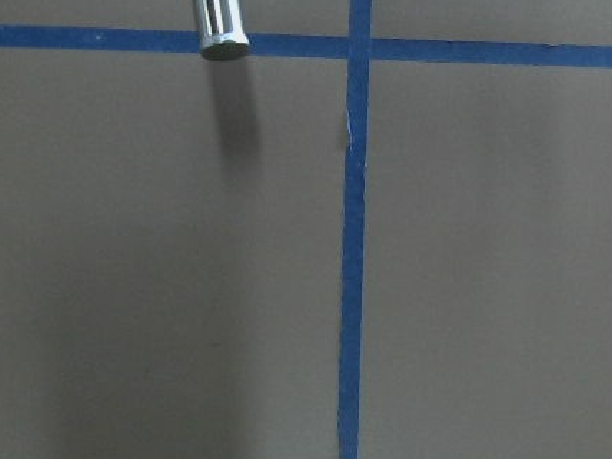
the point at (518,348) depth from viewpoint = 30.1 centimetres.
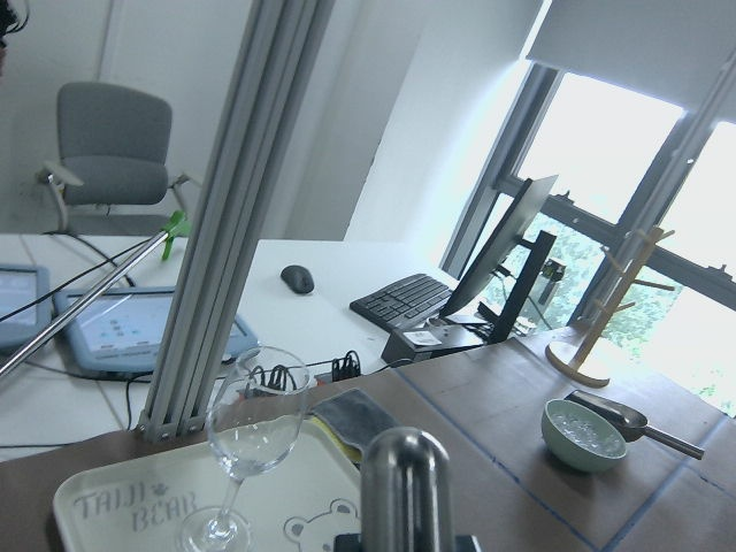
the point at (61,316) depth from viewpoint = 79.0 centimetres.
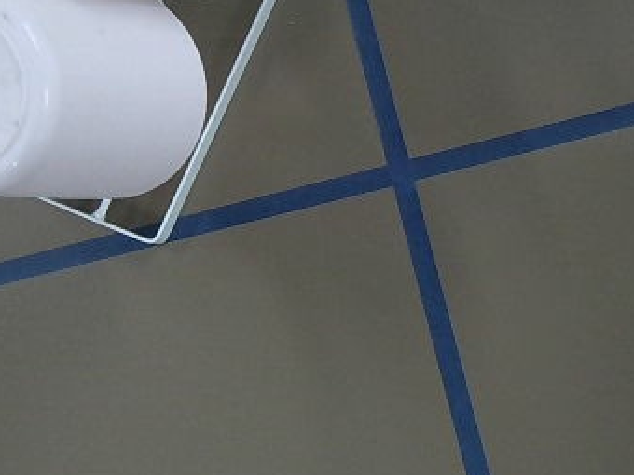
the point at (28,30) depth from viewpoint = 23.4 centimetres.
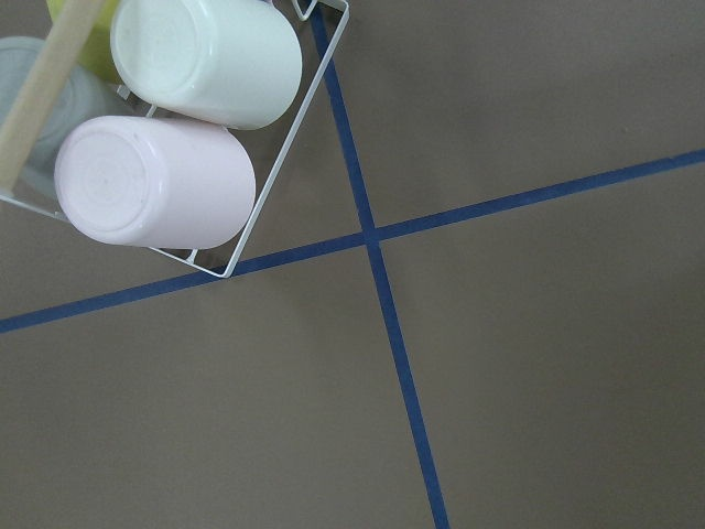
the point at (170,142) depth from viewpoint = 23.6 centimetres.
